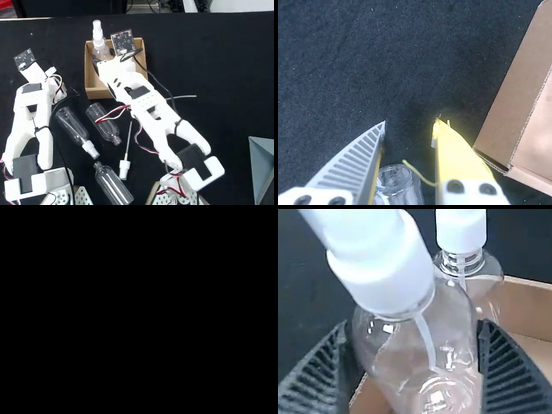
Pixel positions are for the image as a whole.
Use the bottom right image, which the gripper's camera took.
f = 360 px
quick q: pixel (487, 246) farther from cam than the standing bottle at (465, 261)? yes
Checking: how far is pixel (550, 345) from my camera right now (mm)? 248 millimetres or so.
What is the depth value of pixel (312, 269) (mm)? The depth is 342 millimetres.
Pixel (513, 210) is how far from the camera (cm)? 34.0 centimetres or so.
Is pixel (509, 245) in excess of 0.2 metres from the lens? yes
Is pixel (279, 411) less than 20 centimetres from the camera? yes
